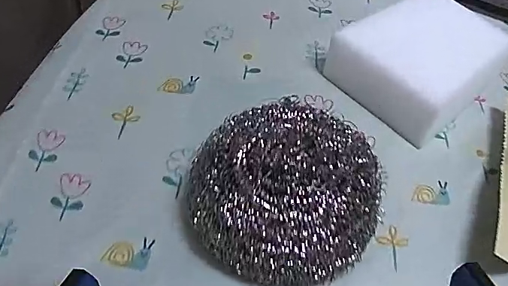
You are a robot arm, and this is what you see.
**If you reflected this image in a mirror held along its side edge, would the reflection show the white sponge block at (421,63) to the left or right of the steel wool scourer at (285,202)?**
Left

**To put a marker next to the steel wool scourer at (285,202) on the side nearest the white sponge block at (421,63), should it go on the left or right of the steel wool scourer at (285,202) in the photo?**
Right

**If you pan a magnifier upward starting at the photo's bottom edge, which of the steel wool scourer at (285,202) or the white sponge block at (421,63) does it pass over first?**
The steel wool scourer

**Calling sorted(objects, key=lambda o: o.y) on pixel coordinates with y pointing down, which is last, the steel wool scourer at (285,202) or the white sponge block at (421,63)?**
The steel wool scourer

